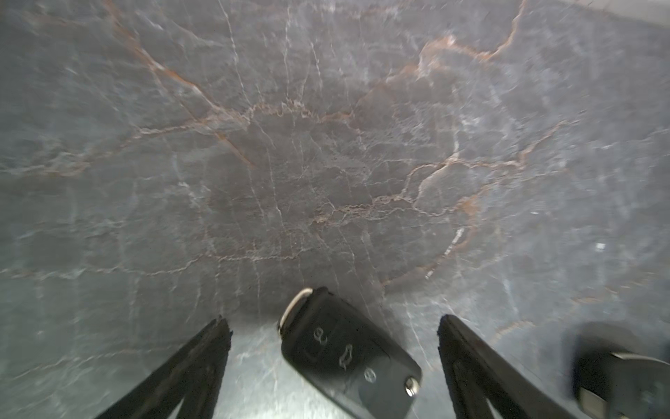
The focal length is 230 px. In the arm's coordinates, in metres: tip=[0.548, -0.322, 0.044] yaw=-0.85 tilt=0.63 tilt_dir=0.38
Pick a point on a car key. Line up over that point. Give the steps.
Car key: pixel (348, 358)
Going straight down, the gripper lands at: (333, 331)
Offset right in the image ≈ 0.006 m
Offset up in the image ≈ -0.011 m
Image right, in the arm's axes = (cos(yaw), sin(yaw)) = (cos(-0.85), sin(-0.85)) = (0.660, -0.751)
Image up, in the arm's axes = (-sin(yaw), cos(yaw)) = (0.751, 0.660)
Move = offset right × image right + offset up × image up = 0.006 × (0.660, -0.751) + (-0.011) × (0.751, 0.660) = (-0.004, -0.012) m
Goal = tip + move = (0.548, -0.322) + (-0.004, -0.012) = (0.544, -0.334) m
Length of the move = √((-0.004)² + (-0.012)²) = 0.013 m
Lined up before moving (within 0.02 m)? 0.013 < 0.02, so yes
